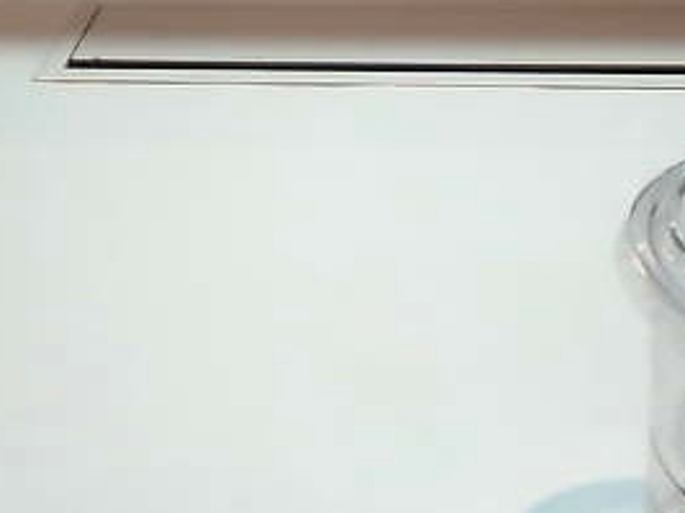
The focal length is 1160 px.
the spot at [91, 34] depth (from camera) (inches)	25.8
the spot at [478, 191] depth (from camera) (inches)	19.7
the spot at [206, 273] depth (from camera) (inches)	17.5
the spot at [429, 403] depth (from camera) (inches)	15.0
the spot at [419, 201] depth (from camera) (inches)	19.3
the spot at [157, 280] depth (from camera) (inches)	17.3
